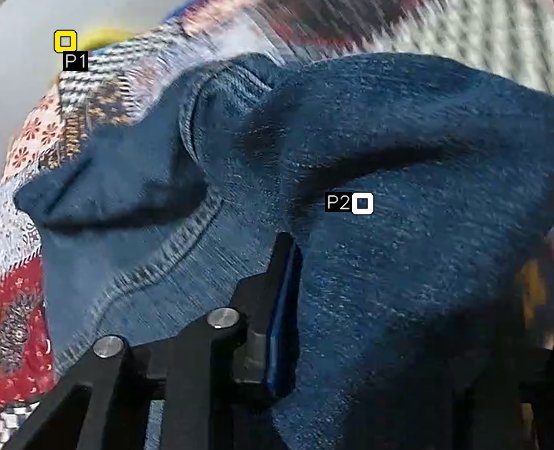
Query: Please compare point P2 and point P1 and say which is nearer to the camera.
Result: point P2
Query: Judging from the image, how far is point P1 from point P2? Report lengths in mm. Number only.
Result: 1454
